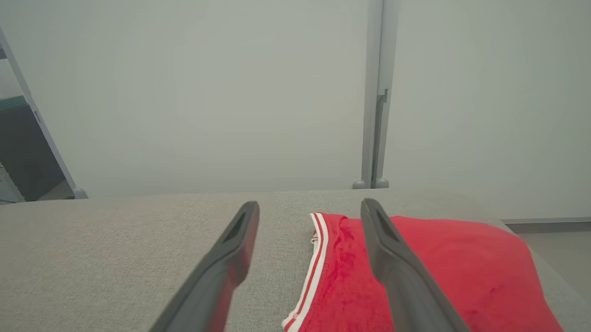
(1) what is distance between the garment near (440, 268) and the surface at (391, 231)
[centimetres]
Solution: 17.5 centimetres
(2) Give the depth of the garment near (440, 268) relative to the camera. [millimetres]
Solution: 215 millimetres
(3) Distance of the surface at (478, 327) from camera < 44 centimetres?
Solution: yes
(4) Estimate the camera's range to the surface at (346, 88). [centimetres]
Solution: 64.9 centimetres
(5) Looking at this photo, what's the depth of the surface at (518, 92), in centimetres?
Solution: 63.1 centimetres
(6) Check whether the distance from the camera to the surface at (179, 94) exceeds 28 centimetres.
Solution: yes
